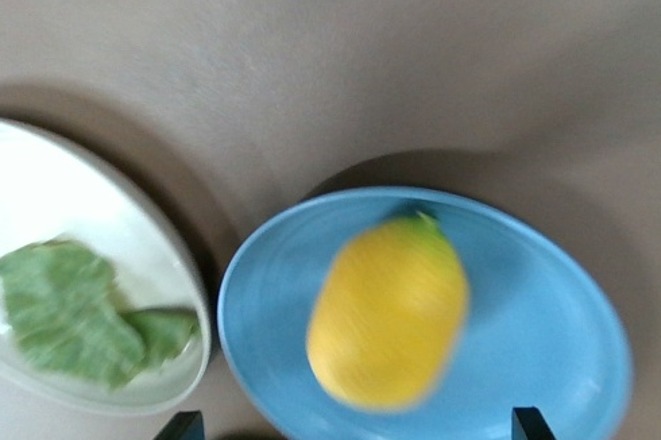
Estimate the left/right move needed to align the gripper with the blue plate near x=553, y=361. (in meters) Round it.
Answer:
0.09 meters to the right
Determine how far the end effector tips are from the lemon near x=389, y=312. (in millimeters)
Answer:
42 millimeters
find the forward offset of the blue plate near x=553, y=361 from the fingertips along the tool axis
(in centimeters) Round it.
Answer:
9 centimeters
